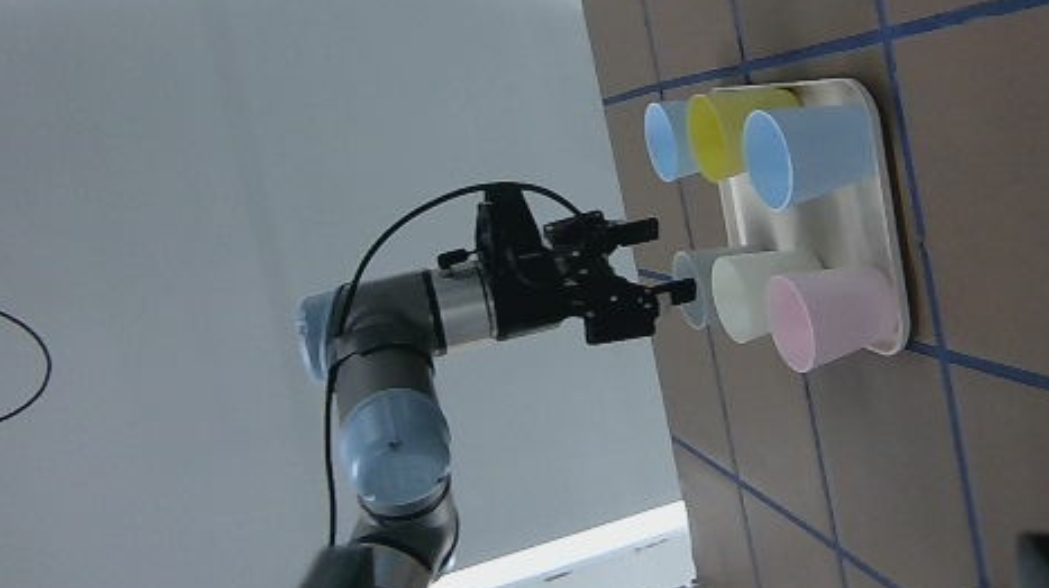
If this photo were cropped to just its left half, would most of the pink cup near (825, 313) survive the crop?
no

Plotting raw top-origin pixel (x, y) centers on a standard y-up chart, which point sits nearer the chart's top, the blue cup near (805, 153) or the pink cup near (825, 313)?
the pink cup

